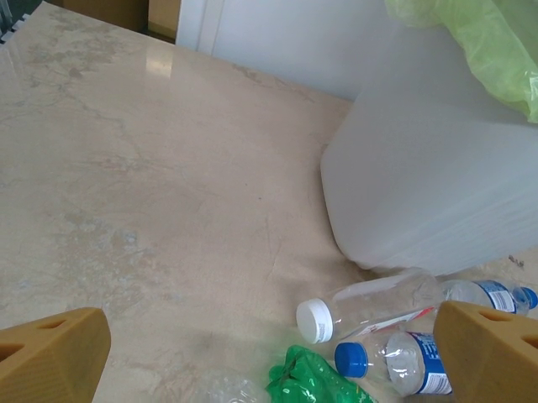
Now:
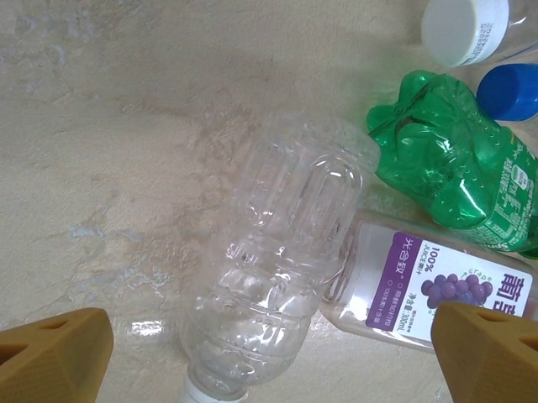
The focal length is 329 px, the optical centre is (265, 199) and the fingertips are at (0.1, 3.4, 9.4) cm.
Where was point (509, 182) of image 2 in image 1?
out of view
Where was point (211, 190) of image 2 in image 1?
out of view
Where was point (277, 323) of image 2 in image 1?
out of view
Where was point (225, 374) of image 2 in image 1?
out of view
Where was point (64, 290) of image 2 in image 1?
out of view
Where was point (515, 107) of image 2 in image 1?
[351, 369]
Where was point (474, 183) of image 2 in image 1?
out of view
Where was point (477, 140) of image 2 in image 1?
[333, 390]
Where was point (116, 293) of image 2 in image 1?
out of view
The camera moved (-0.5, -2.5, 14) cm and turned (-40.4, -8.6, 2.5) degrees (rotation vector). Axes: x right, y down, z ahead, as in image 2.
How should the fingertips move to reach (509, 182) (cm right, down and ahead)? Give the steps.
Match in image 1: out of view, so can't triangulate
Depth ≈ 17.8 cm
Right of the camera ≈ 13.4 cm
Down from the camera ≈ -0.9 cm
Offset = (right, down, depth) - fingertips = (13.4, -0.9, 17.8) - (0.1, 3.4, 9.4) = (13.3, -4.3, 8.4) cm
Would the fingertips close on that exact spot? no
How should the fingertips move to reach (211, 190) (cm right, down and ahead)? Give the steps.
Match in image 1: out of view, so can't triangulate
Depth ≈ 18.8 cm
Right of the camera = (x - centre x) * depth / focal length = (211 - 265) * 18.8 / 329 = -3.1 cm
Down from the camera = (y - centre y) * depth / focal length = (190 - 199) * 18.8 / 329 = -0.5 cm
Offset = (right, down, depth) - fingertips = (-3.1, -0.5, 18.8) - (0.1, 3.4, 9.4) = (-3.2, -3.9, 9.4) cm
Would the fingertips close on that exact spot? no
